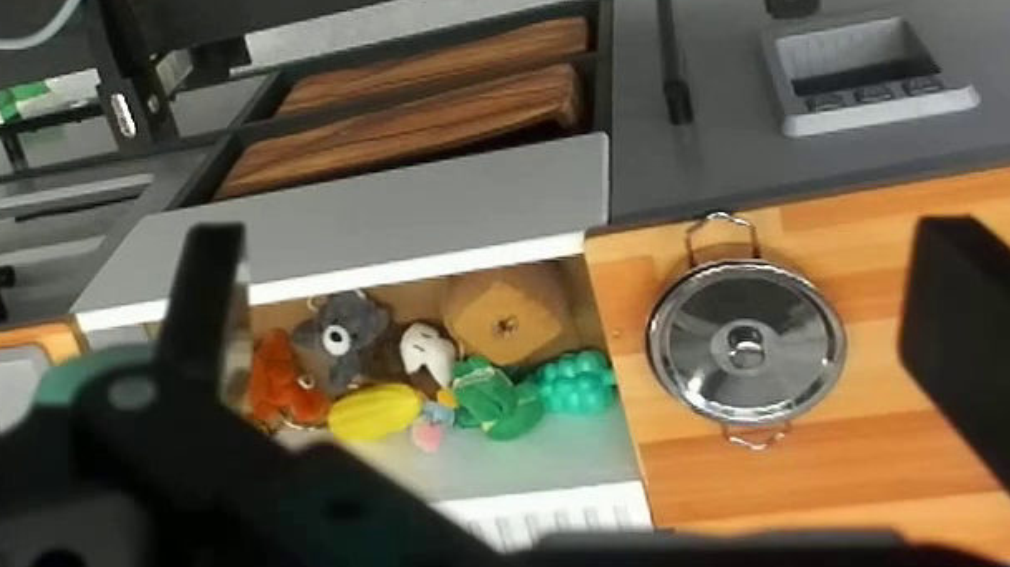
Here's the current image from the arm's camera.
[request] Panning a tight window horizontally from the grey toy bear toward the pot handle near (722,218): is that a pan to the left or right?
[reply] Right.
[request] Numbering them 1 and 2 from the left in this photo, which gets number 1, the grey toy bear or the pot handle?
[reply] The grey toy bear.
